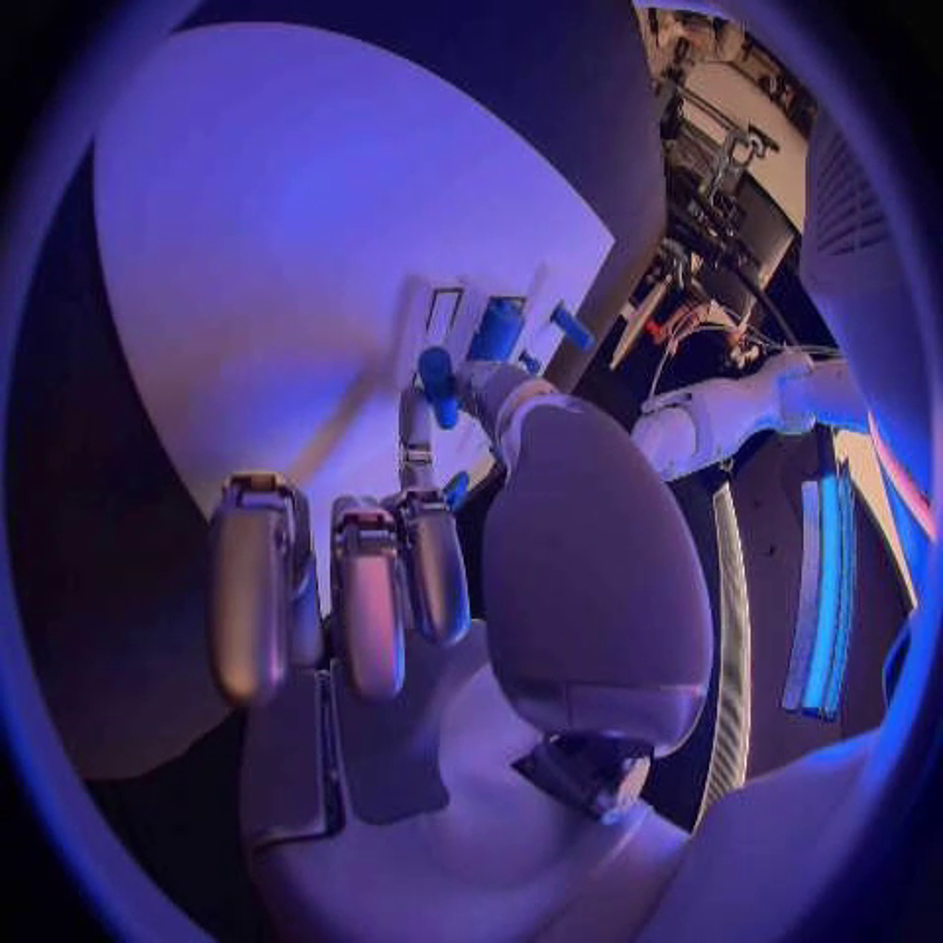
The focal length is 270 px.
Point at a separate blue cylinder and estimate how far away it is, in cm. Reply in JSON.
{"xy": [501, 323], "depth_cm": 13.3}
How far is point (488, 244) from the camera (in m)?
0.12
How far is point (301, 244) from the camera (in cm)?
6.2
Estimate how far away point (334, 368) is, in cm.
10.4
